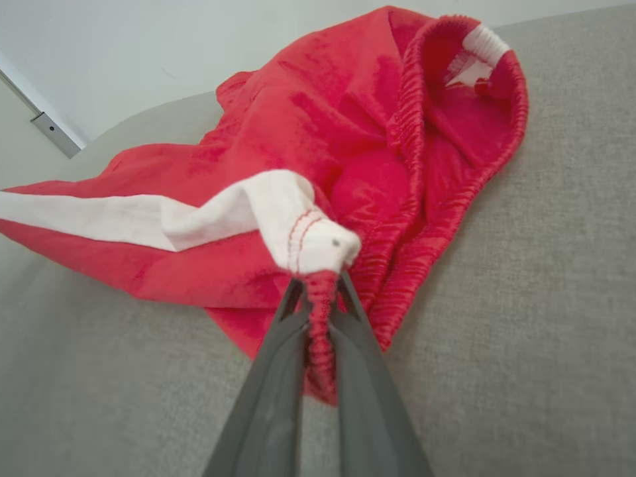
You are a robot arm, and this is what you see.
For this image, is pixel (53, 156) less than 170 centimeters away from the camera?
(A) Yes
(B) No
A
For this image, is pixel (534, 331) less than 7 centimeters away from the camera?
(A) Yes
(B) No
B
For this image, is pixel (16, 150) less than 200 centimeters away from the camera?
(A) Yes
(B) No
A
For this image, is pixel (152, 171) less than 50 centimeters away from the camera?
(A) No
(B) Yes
B
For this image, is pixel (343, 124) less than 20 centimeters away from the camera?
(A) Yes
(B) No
A
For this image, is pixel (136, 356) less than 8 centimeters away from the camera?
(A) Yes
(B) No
B
